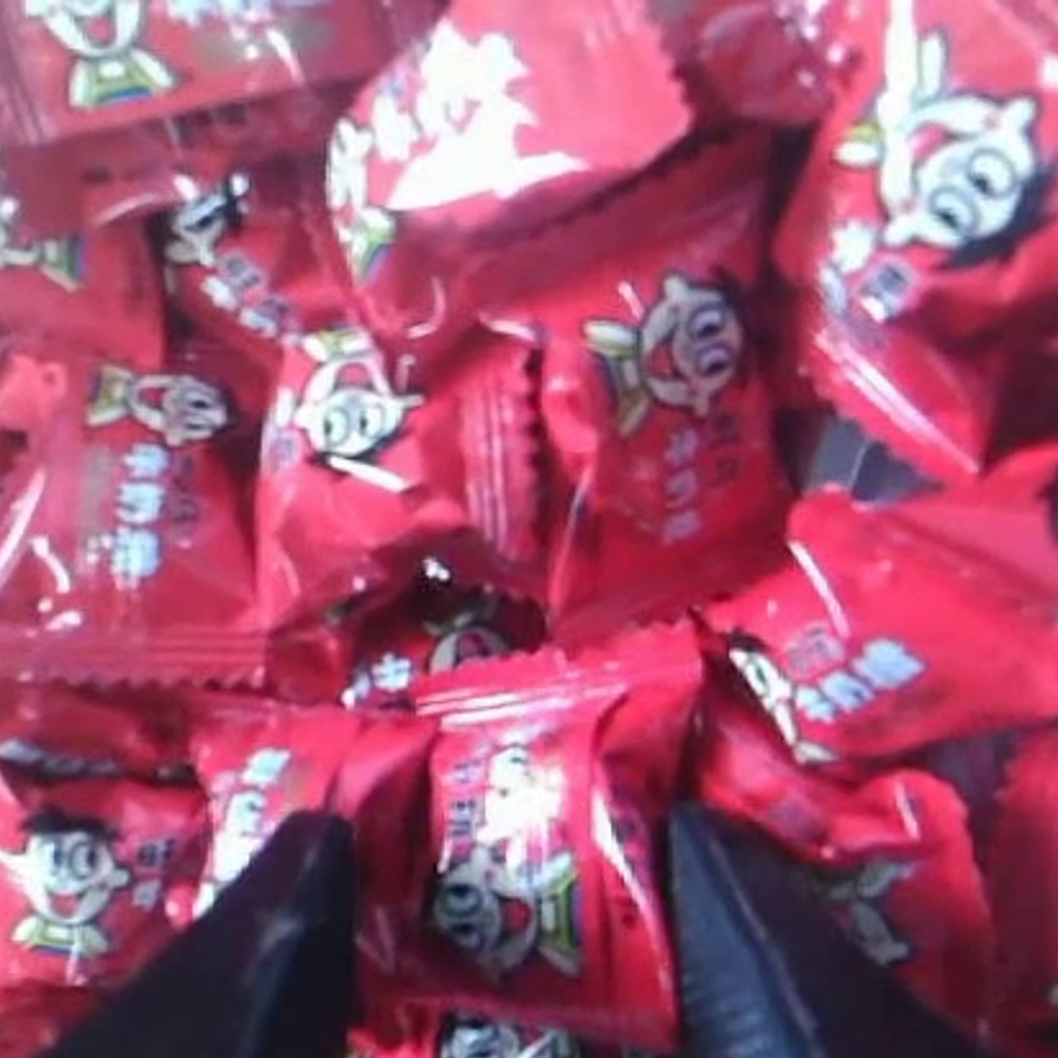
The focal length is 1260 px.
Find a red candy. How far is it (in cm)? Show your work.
Pixel: (68, 866)
Edge pixels: (68, 784), (68, 984)
Span in pixels = 984 − 784 = 200 px
Real span ≈ 2.1 cm
Distance = focal length × real span ÷ span in pixels = 1260 × 2.1 ÷ 200 = 13.2 cm
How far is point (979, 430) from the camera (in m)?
0.101
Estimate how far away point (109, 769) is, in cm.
14.1
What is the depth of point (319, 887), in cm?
9.9
